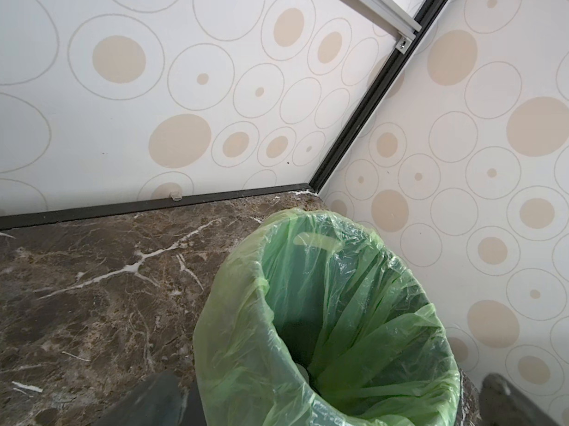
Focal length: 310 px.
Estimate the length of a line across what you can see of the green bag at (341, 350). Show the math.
Real size ≈ 21.9 cm
Opposite edges: (194, 350), (450, 350)
Size in the image = 450 - 194 = 256 px
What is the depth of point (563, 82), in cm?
56.9
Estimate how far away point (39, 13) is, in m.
0.305
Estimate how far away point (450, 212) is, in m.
0.720
